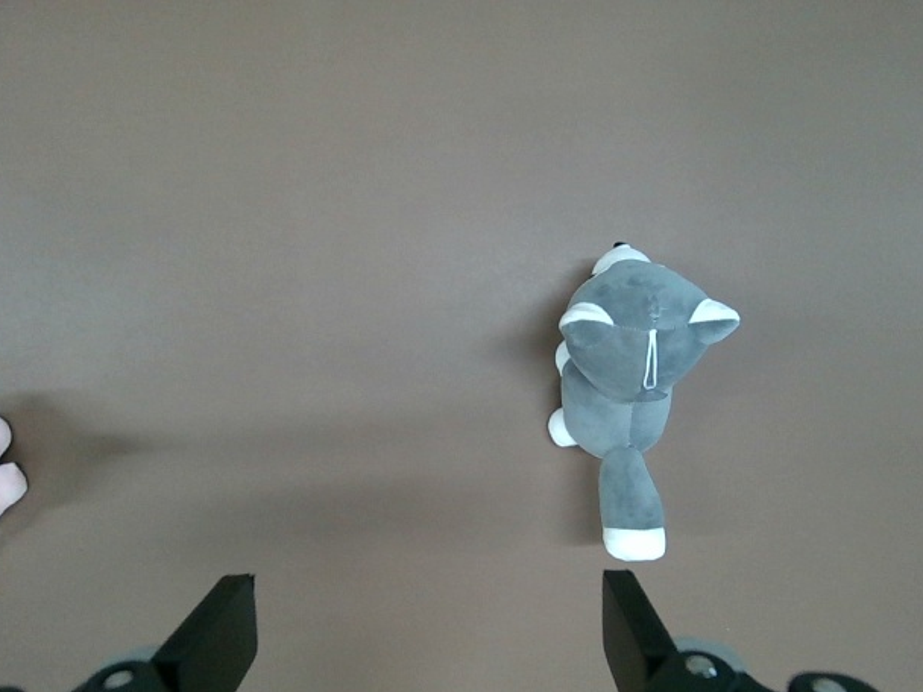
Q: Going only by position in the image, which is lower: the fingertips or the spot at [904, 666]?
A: In the image, the spot at [904, 666] appears lower than the fingertips.
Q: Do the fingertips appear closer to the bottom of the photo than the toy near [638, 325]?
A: Yes.
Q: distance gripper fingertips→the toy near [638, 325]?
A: 33.3 cm away.
